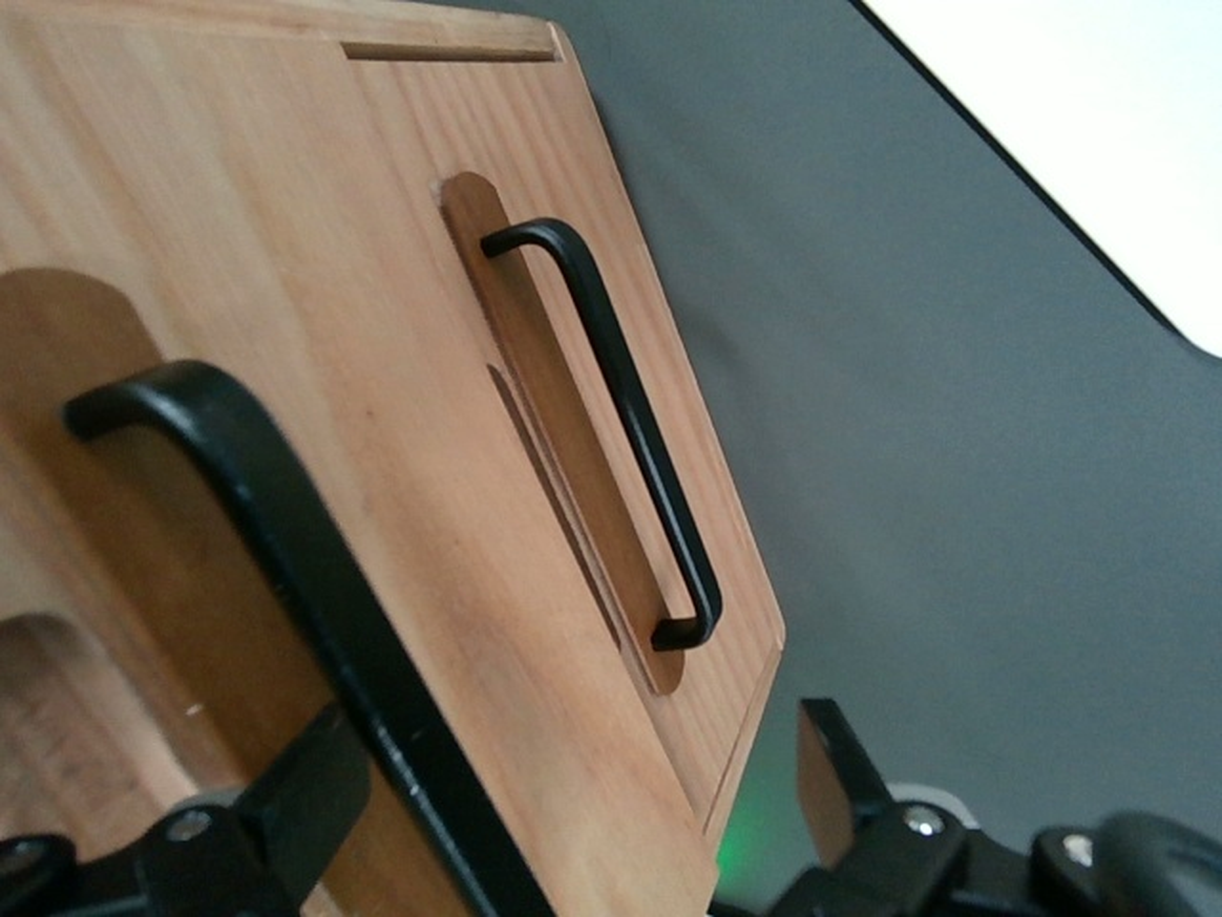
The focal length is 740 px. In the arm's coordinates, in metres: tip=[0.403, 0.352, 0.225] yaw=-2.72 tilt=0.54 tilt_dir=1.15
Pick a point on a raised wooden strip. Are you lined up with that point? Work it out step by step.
Raised wooden strip: pixel (88, 344)
Spot straight below the gripper: (573, 712)
Offset right in the picture ≈ -0.072 m
Offset up in the picture ≈ 0.082 m
Picture right, in the arm's axes = (cos(yaw), sin(yaw)) = (cos(-2.72), sin(-2.72)) = (-0.912, -0.409)
Picture up, in the arm's axes = (-sin(yaw), cos(yaw)) = (0.409, -0.912)
Move = offset right * picture right + offset up * picture up = -0.072 * (-0.912, -0.409) + 0.082 * (0.409, -0.912) = (0.099, -0.045) m
Goal = tip + move = (0.403, 0.352) + (0.099, -0.045) = (0.502, 0.307) m
Distance to move = sqrt(0.099^2 + (-0.045)^2) = 0.109 m
Lined up (within 0.02 m)? 0.109 >= 0.02, so no
